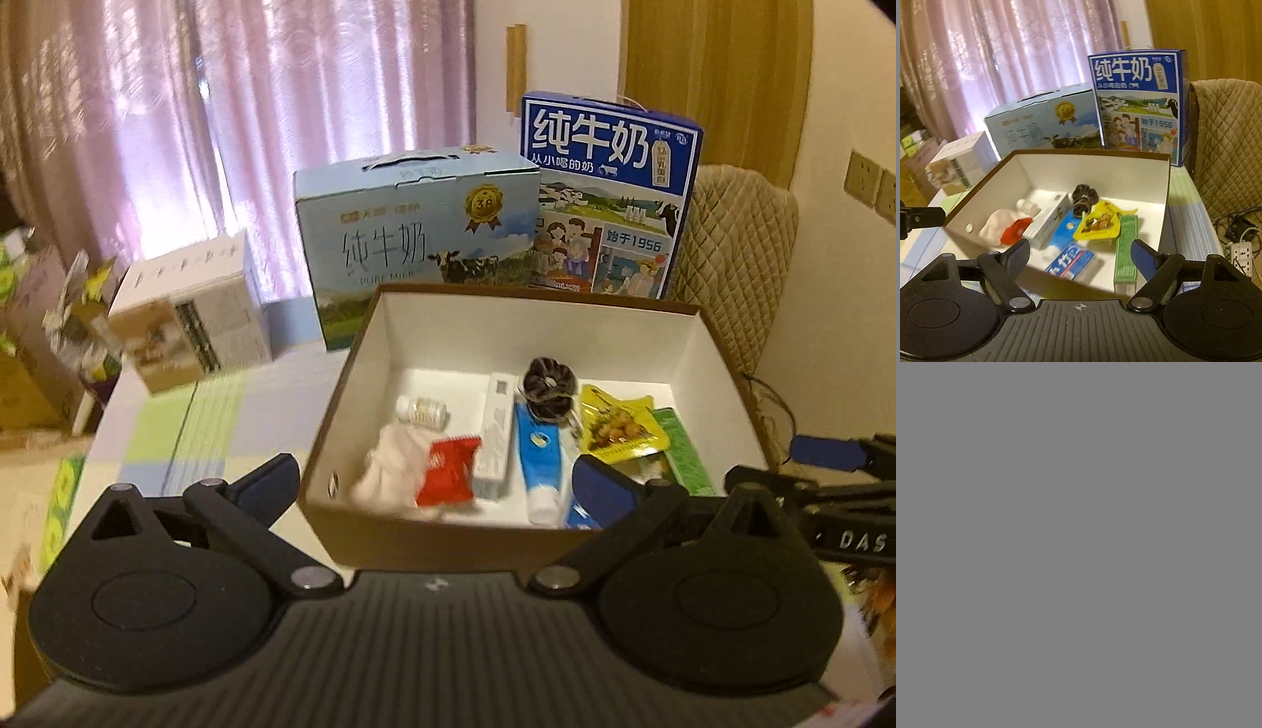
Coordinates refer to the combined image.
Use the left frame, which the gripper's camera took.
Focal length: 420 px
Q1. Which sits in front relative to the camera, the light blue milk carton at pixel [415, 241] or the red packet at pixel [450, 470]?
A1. Should be the red packet.

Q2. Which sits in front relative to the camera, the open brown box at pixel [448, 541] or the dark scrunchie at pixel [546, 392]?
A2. Should be the open brown box.

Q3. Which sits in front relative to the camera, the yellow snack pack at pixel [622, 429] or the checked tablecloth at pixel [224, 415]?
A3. Should be the yellow snack pack.

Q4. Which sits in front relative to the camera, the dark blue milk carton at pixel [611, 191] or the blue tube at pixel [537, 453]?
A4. Should be the blue tube.

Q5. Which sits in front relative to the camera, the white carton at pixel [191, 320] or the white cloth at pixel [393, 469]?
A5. Should be the white cloth.

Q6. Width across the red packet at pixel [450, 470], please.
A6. Looks like 3.9 centimeters.

